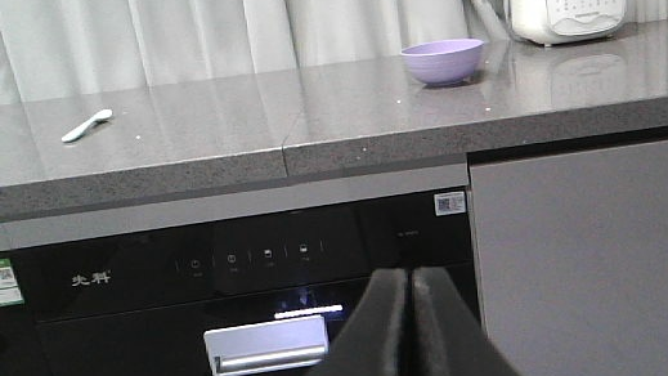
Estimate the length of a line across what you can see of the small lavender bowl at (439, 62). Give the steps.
Physical size ≈ 11.4 cm
Edges: (406, 68), (479, 57)
Size in the image = √((479 − 406)² + (68 − 57)²) = 74 px
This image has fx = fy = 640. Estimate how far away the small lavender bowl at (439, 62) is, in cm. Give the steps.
Distance from the camera = focal length × physical size ÷ size in the image = 640 × 11.4 ÷ 74 = 98.6 cm
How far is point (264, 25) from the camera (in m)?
1.38
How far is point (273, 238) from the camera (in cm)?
84.8
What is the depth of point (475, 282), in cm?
88.2
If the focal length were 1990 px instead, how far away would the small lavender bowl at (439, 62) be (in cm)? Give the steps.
Distance from the camera = focal length × physical size ÷ size in the image = 1990 × 11.4 ÷ 74 = 306.6 cm
